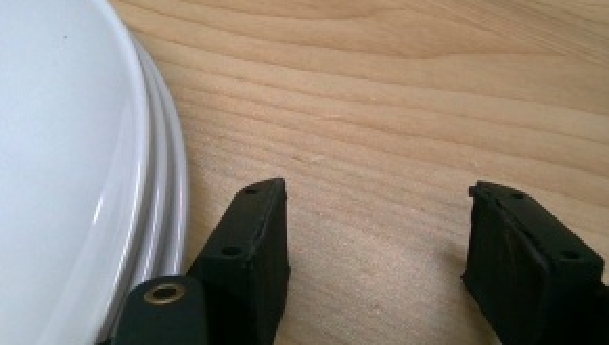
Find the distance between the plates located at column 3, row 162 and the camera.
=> About 0.122 m
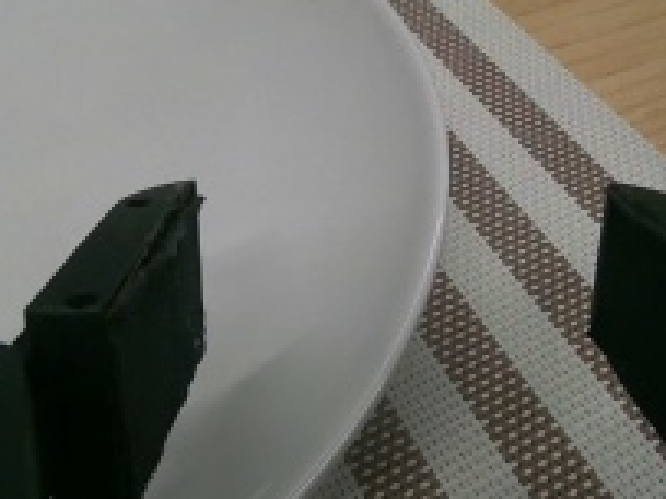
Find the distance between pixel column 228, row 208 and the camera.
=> About 0.142 m
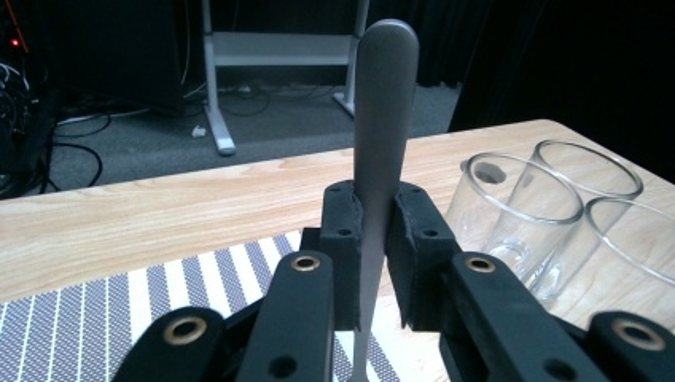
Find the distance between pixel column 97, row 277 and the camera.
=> About 0.228 m
